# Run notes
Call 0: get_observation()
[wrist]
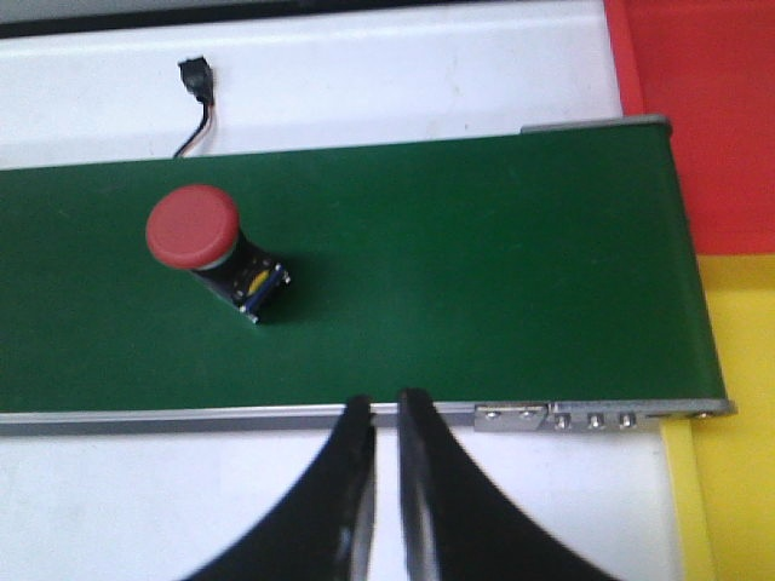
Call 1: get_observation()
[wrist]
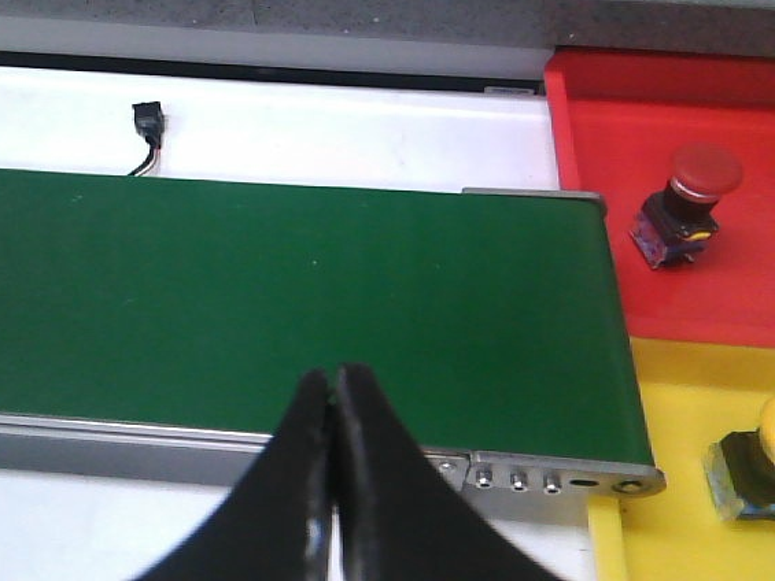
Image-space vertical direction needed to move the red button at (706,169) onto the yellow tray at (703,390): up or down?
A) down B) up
A
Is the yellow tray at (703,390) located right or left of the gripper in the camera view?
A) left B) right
B
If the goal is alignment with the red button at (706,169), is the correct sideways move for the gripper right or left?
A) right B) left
A
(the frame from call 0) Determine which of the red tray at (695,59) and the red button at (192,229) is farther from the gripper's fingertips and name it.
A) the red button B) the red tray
B
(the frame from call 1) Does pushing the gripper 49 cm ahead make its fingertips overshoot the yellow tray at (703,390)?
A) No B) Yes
B
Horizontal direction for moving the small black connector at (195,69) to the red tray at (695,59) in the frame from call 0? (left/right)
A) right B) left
A
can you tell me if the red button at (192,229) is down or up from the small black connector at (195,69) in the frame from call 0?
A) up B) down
B
